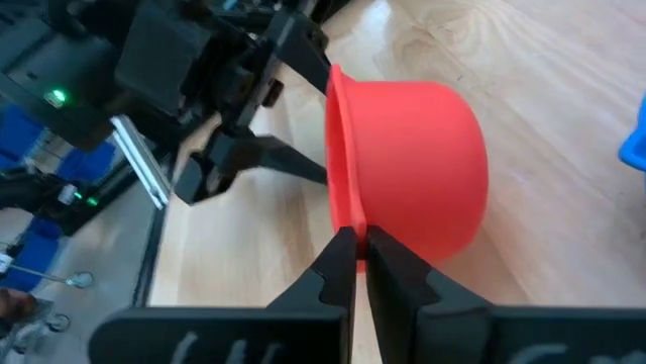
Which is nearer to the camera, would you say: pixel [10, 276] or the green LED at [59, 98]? The green LED at [59, 98]
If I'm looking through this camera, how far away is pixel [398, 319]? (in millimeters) 67 mm
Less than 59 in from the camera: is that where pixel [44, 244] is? No
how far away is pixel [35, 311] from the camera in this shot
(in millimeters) 2306 mm
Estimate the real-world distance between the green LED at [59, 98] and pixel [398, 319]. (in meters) 0.206 m
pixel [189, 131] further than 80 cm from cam No
